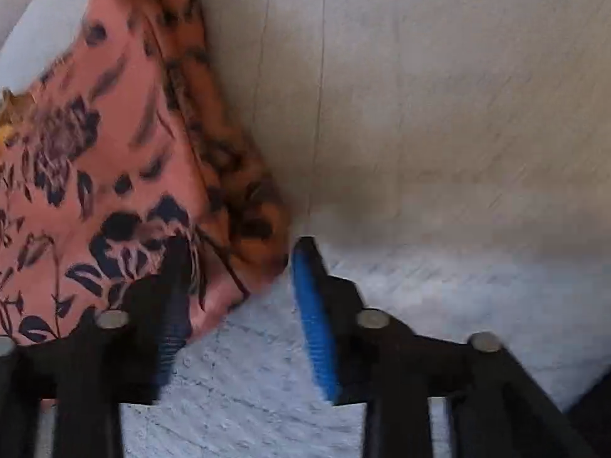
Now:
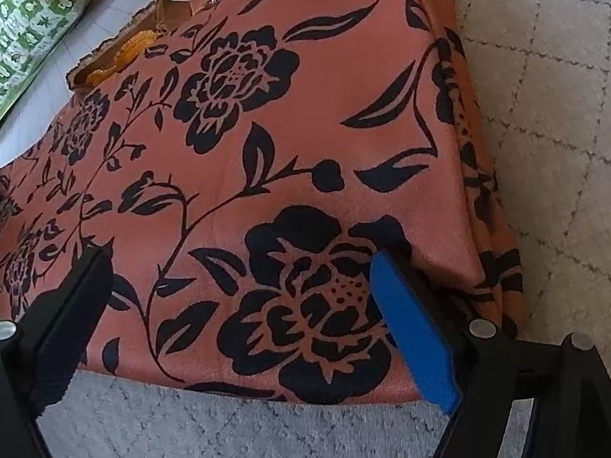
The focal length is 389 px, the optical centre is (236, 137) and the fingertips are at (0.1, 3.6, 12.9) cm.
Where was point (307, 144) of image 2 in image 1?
[109, 169]
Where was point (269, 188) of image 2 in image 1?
[94, 210]
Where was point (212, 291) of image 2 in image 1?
[88, 297]
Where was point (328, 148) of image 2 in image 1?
[121, 166]
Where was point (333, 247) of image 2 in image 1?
[138, 232]
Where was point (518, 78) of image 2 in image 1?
[257, 63]
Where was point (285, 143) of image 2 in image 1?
[97, 174]
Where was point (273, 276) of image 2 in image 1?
[116, 269]
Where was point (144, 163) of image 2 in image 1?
[26, 229]
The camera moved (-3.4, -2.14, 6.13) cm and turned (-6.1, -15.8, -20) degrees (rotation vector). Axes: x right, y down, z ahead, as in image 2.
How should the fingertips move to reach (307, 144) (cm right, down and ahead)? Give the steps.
In image 1: (109, 169)
Lens distortion: too large to triangulate
Depth ~ 13.7 cm
Right of the camera = (x - centre x) * depth / focal length = (307 - 236) * 13.7 / 389 = 2.5 cm
Down from the camera = (y - centre y) * depth / focal length = (144 - 137) * 13.7 / 389 = 0.2 cm
From the fingertips = (right, down, depth) - fingertips = (2.5, 0.2, 13.7) - (0.1, 3.6, 12.9) = (2.4, -3.4, 0.8) cm
Between the fingers? no
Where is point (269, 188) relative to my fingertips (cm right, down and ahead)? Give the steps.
In image 1: (94, 210)
Lens distortion: too large to triangulate
Depth ~ 13.8 cm
Right of the camera = (x - centre x) * depth / focal length = (269 - 236) * 13.8 / 389 = 1.2 cm
Down from the camera = (y - centre y) * depth / focal length = (188 - 137) * 13.8 / 389 = 1.8 cm
From the fingertips = (right, down, depth) - fingertips = (1.2, 1.8, 13.8) - (0.1, 3.6, 12.9) = (1.1, -1.8, 0.9) cm
Between the fingers? maybe
